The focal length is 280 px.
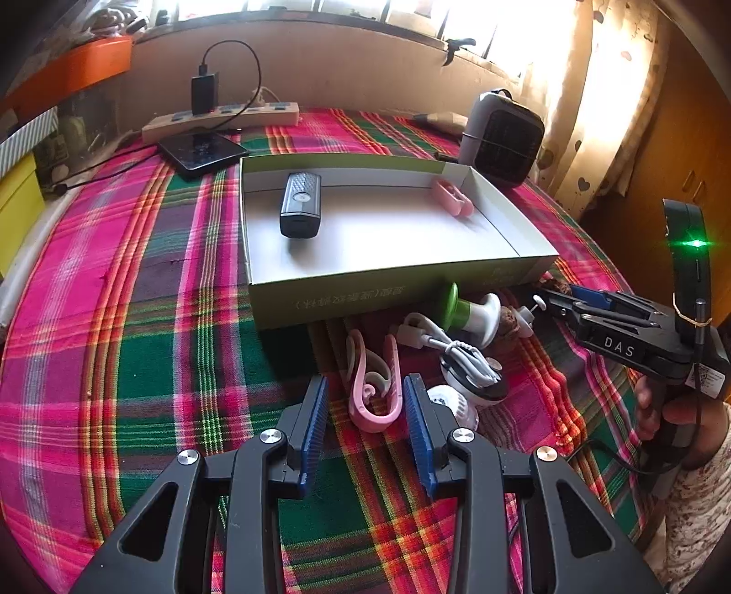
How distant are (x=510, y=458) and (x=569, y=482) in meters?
0.02

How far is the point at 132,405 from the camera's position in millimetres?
99

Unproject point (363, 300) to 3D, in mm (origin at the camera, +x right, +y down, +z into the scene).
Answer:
(-1, -5, 150)

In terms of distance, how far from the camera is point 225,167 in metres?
0.24

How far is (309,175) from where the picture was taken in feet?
0.67

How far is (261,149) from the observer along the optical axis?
10.91 inches

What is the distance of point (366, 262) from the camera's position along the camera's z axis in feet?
0.62

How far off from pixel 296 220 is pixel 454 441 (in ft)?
0.51

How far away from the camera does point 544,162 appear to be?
17.44 inches

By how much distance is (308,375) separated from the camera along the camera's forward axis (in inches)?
5.30

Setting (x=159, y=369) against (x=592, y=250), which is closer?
(x=159, y=369)

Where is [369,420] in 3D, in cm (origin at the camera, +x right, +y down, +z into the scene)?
(0.2, 4.8, 11.7)

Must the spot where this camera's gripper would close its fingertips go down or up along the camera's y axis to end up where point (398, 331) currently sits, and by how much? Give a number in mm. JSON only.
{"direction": "up", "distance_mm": 23}

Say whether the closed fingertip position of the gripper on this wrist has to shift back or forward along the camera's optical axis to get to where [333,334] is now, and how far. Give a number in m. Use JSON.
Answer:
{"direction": "forward", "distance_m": 0.021}

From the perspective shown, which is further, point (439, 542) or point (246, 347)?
point (246, 347)

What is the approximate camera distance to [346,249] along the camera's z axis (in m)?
0.19

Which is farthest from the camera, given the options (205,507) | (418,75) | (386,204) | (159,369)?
(418,75)

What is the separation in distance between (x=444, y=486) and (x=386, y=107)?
67.6cm

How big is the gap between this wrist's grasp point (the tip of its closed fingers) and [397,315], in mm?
53

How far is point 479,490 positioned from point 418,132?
0.56 meters

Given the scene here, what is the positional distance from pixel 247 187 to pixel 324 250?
9.9 centimetres

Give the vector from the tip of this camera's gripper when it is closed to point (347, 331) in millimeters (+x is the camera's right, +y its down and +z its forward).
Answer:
(-9, -23, 24)

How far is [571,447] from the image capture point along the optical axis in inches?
5.17

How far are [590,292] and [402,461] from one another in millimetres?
213

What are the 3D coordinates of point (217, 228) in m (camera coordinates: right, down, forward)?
(-0.110, -0.061, 0.182)

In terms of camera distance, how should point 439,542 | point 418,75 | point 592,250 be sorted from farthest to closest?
point 418,75, point 592,250, point 439,542

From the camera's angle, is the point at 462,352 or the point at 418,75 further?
the point at 418,75
